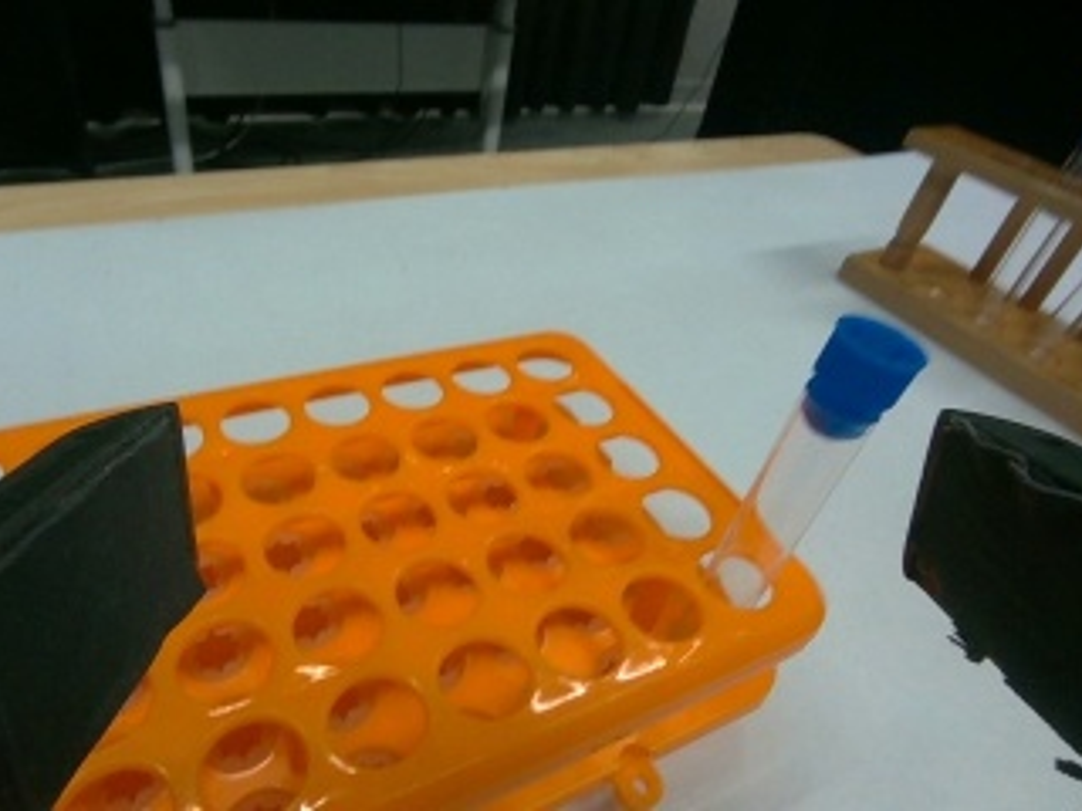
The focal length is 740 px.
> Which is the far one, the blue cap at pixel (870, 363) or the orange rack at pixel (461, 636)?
The orange rack.
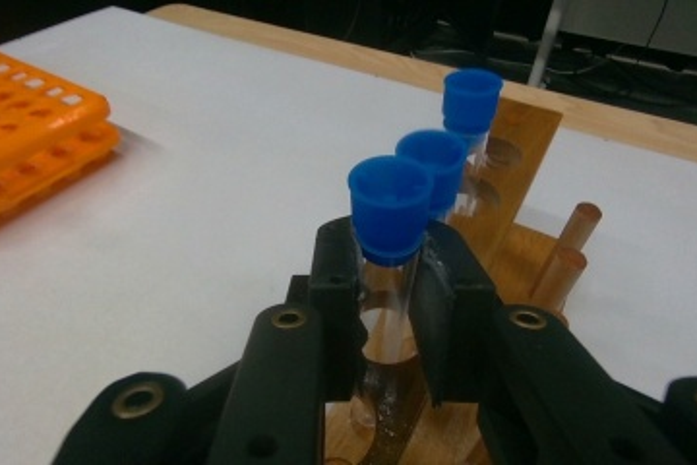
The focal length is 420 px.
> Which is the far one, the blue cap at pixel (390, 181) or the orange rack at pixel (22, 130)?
The orange rack.
